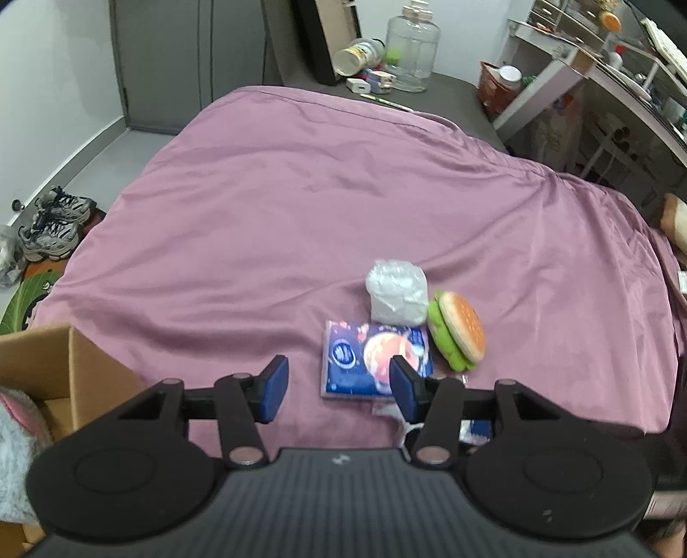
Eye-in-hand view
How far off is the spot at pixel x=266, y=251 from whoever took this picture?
25.9 centimeters
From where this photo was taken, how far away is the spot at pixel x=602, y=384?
22.3 centimeters
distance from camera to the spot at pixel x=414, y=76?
60.1 centimeters
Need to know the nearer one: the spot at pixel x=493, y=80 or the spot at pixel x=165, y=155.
the spot at pixel x=165, y=155
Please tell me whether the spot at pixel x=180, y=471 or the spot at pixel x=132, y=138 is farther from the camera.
the spot at pixel x=132, y=138
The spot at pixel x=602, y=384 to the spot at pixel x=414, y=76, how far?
69.1 centimeters
